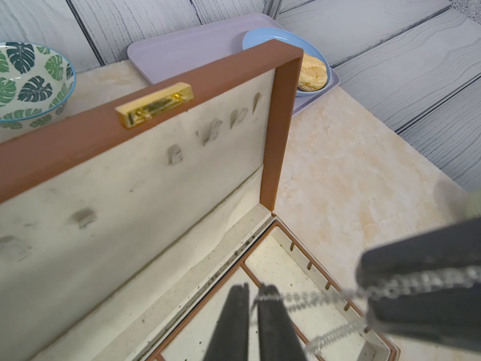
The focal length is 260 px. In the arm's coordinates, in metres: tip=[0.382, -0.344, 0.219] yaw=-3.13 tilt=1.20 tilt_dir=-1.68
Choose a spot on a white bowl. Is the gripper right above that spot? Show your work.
White bowl: pixel (5, 84)
Spot straight below the gripper: (191, 338)
Error right in the picture ≈ -0.256 m
Error up in the picture ≈ 0.238 m
Picture right, in the arm's axes = (cos(yaw), sin(yaw)) = (cos(-3.13), sin(-3.13)) = (-1.000, -0.012)
Picture up, in the arm's axes = (-sin(yaw), cos(yaw)) = (0.012, -1.000)
Move = error right × picture right + error up × picture up = -0.256 × (-1.000, -0.012) + 0.238 × (0.012, -1.000) = (0.259, -0.235) m
Goal = tip + move = (0.382, -0.344) + (0.259, -0.235) = (0.641, -0.579) m
Length of the move = √(0.259² + (-0.235)²) = 0.350 m
Lined up (within 0.02 m)? 0.350 ≥ 0.02, so no
